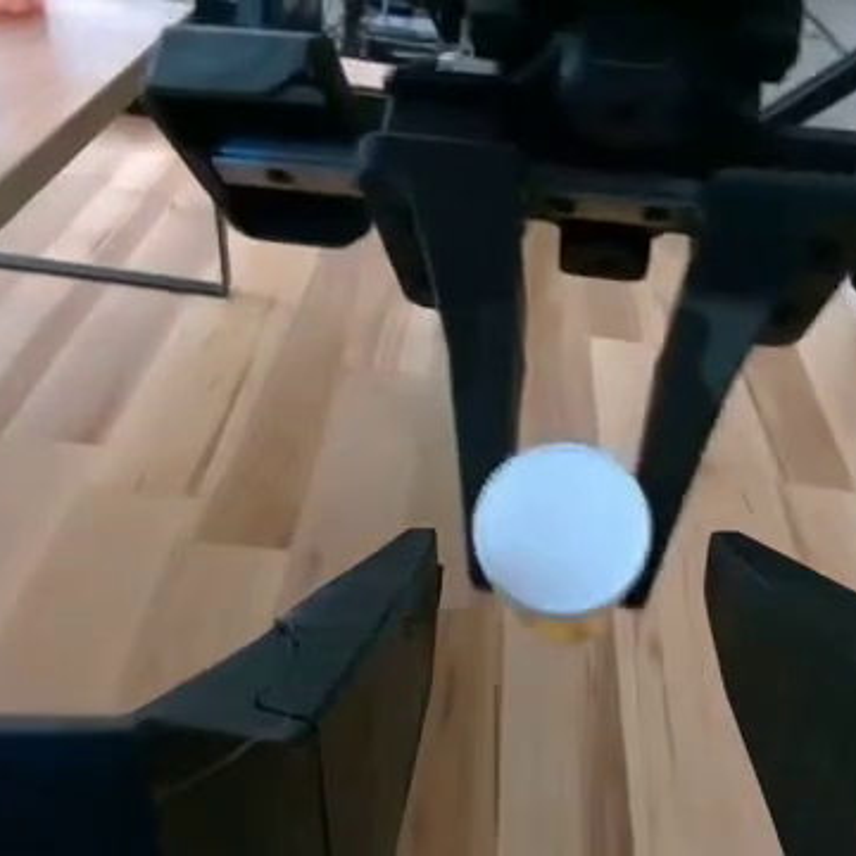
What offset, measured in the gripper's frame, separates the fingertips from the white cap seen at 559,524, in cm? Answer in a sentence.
In the end effector's own frame, reaching the white cap seen at 559,524 takes a move of 0.4 cm left, 0.9 cm up and 0.3 cm back.
